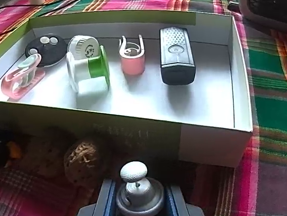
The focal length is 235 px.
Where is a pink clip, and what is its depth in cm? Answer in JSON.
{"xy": [132, 55], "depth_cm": 20.7}
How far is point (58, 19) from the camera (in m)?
0.243
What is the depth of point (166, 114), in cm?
16.8
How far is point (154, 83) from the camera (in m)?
0.191
